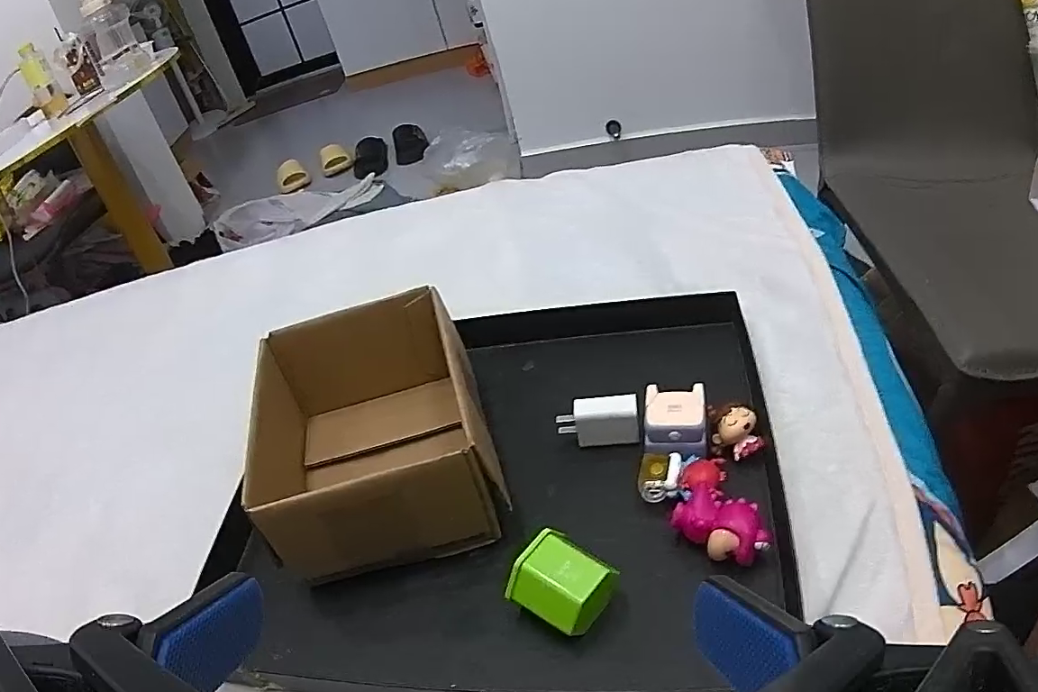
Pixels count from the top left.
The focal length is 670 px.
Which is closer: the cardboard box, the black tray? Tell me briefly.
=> It looks like the black tray is nearer.
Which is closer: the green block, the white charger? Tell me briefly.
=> It looks like the green block is nearer.
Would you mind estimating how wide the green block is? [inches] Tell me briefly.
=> Something like 2.4 inches.
